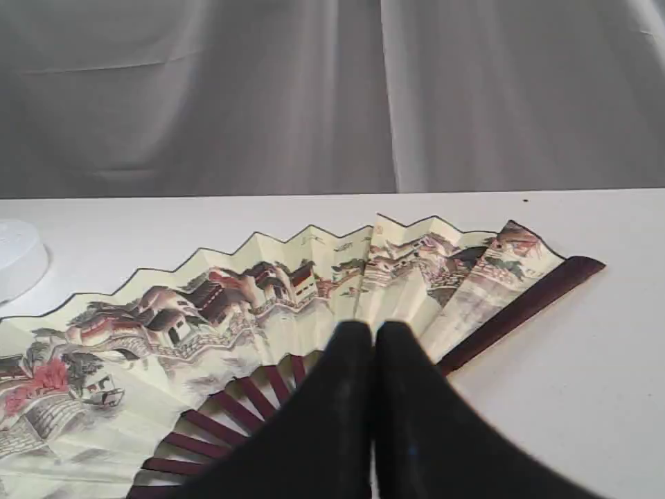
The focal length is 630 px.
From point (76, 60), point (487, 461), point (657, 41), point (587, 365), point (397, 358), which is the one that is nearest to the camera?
point (487, 461)

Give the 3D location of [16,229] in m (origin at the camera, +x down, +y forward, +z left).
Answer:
(-0.021, 0.639, 0.307)

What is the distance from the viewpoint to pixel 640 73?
115.4 centimetres

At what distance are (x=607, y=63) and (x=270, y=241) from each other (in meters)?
0.87

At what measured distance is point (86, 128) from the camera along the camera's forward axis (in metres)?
1.52

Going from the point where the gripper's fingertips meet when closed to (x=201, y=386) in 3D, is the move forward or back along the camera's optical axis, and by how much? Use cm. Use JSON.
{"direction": "forward", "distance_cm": 31.4}

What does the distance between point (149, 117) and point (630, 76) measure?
1.02 m

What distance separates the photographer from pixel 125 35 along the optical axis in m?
1.38

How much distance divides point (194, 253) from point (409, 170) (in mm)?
745

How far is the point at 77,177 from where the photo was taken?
62.54 inches

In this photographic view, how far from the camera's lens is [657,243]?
54.1 centimetres

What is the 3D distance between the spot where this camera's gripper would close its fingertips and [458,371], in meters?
0.32

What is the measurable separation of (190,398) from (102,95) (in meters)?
1.21

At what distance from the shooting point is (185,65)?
4.436 feet

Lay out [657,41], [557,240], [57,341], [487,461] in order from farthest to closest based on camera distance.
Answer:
[657,41] > [557,240] > [57,341] > [487,461]

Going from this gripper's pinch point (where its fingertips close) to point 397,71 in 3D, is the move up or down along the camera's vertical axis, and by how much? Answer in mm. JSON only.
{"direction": "up", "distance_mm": 367}

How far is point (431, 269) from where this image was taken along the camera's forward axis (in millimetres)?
519

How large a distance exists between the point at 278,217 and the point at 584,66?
791mm

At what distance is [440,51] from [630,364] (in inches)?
34.68

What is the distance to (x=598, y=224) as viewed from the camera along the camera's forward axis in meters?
0.58

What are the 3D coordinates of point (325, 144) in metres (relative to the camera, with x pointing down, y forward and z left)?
(-0.215, 1.277, 0.014)

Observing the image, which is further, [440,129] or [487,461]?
[440,129]

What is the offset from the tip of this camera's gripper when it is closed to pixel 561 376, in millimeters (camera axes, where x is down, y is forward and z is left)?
(61, 289, -143)

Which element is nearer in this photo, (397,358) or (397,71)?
(397,358)

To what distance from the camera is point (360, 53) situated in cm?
118.4

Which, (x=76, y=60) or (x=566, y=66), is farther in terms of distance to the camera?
(x=76, y=60)

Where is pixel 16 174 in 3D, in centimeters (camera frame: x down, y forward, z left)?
(-19.0, 162.3, 78.7)
